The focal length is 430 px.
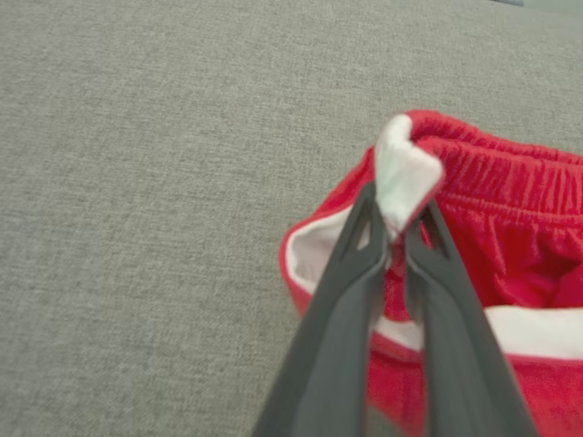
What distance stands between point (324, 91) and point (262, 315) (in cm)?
11.0

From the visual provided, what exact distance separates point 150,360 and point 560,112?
0.215m

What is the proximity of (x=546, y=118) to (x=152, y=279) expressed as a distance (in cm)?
19.4

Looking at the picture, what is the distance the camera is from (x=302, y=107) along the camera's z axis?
198mm

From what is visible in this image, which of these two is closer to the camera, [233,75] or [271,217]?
[271,217]

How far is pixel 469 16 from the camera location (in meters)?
0.263

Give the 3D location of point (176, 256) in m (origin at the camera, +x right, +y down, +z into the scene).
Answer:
(-0.038, 0.012, 0.159)

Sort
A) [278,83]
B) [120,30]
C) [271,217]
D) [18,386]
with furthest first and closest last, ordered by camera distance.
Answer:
[120,30] > [278,83] > [271,217] > [18,386]

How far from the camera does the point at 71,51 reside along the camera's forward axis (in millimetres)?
217

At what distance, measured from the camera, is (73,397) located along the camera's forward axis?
0.453 ft

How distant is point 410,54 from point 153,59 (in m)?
0.132

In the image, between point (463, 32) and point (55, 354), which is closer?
point (55, 354)

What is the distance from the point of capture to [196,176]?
0.176m

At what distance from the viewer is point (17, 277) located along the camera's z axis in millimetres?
156

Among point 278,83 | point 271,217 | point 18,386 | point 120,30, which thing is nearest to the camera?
point 18,386

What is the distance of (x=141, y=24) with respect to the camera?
230mm

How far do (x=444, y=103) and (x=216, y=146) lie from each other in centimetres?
11.1

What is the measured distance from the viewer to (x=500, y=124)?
0.636ft

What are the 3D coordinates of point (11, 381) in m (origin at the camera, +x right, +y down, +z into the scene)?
(-0.078, 0.045, 0.141)

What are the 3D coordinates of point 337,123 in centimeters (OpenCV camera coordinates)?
(2.0, -4.3, 19.2)

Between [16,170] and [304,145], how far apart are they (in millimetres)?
108

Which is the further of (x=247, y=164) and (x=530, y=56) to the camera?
(x=530, y=56)

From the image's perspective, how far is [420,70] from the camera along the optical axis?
0.709 ft
